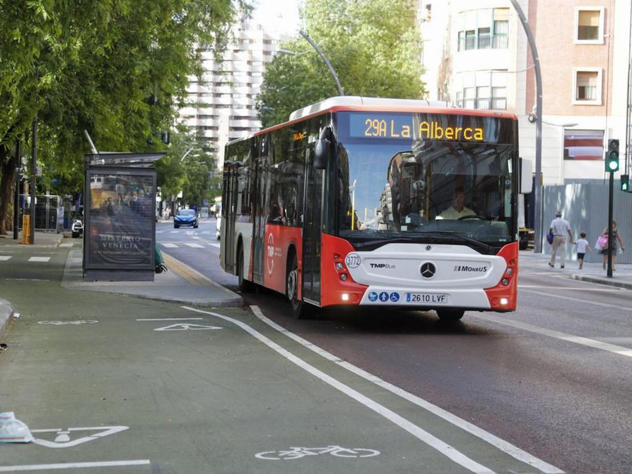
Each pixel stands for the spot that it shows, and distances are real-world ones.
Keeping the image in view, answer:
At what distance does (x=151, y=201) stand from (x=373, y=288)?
9139 mm

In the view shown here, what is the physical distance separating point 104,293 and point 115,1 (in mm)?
5532

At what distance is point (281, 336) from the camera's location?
45.9 feet

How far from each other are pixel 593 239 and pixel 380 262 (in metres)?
26.1

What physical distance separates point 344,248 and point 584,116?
157 feet

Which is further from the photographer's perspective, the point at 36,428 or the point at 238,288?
the point at 238,288

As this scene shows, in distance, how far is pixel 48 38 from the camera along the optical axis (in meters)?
20.4

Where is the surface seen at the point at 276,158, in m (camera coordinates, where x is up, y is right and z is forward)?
(1.26, -0.64, 18.05)

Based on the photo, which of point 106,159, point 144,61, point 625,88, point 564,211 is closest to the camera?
point 106,159

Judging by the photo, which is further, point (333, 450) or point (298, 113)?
point (298, 113)

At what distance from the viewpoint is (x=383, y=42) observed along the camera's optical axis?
68.2 meters

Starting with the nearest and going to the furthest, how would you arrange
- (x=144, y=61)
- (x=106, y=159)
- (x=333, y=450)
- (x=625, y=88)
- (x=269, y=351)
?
(x=333, y=450), (x=269, y=351), (x=106, y=159), (x=144, y=61), (x=625, y=88)

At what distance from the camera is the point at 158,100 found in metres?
31.0

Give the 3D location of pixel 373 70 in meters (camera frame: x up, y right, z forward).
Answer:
(9.44, 3.25, 63.76)

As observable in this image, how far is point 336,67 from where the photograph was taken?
210ft

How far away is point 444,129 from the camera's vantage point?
14.5 m

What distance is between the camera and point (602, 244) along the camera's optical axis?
33775 mm

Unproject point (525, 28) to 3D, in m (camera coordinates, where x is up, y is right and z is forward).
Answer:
(6.80, 6.83, 36.60)

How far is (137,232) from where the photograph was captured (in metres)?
22.5

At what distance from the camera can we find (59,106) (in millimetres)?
30323

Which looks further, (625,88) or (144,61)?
(625,88)

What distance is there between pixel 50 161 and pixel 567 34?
1098 inches

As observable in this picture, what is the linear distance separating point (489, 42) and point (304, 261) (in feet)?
152
